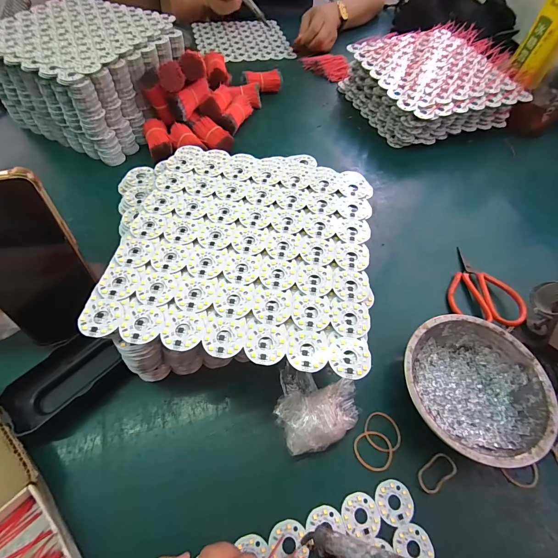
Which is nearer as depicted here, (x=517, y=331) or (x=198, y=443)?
(x=198, y=443)

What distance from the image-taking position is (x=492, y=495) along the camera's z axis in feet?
0.851

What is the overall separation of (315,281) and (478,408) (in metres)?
0.206

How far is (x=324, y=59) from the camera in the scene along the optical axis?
0.631 m

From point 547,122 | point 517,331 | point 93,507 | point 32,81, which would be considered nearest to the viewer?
point 93,507

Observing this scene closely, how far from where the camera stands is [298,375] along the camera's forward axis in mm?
305

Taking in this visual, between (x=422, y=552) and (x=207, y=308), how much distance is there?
254 mm

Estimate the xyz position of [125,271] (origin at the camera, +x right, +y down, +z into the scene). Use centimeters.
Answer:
(-12.5, -0.6, 24.8)

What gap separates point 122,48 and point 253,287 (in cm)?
40.9

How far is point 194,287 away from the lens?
0.801ft

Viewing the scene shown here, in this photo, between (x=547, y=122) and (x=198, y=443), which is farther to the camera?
(x=547, y=122)

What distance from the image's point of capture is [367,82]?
0.535 meters

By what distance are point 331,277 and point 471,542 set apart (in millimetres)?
238

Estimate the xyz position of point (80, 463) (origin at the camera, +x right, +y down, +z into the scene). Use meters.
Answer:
(-0.169, 0.157, 0.259)

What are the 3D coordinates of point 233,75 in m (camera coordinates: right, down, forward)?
(-0.095, -0.429, 0.640)

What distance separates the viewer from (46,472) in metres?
0.262

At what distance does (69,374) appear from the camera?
0.295 metres

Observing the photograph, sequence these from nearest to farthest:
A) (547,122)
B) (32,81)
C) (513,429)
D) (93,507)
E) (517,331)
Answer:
(93,507) → (513,429) → (517,331) → (32,81) → (547,122)

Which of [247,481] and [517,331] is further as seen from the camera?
[517,331]

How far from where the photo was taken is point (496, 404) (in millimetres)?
295

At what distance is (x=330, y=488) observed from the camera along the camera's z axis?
258 mm

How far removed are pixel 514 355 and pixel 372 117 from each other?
17.51 inches

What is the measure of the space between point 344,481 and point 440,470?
8.6 cm
